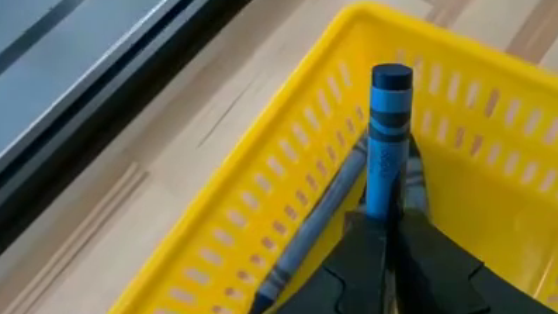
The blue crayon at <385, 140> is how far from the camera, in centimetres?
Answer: roughly 9 centimetres
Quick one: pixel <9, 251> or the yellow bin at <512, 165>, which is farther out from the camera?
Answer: pixel <9, 251>
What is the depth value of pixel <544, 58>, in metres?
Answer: roughly 0.19 metres
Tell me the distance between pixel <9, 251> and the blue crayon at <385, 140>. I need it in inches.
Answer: roughly 8 inches
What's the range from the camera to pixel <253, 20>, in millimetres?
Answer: roughly 238 millimetres
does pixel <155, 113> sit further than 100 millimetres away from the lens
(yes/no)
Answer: yes
